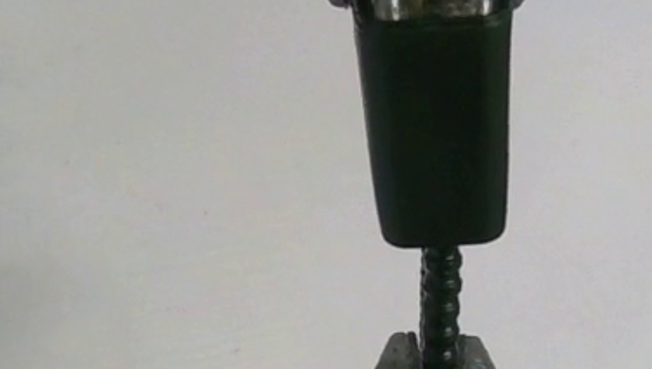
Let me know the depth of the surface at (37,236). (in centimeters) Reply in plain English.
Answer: The depth of the surface at (37,236) is 30.0 cm.
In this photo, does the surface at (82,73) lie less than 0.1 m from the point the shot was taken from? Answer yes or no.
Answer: No
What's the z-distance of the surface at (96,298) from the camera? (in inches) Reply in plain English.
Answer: The surface at (96,298) is at a depth of 11.8 in.
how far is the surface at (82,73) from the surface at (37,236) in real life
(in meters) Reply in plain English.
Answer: The actual distance between the surface at (37,236) and the surface at (82,73) is close to 0.063 m.
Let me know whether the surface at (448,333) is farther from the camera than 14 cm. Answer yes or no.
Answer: No
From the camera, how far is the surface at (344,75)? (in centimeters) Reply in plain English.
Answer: The camera sees the surface at (344,75) at a depth of 28.3 cm.
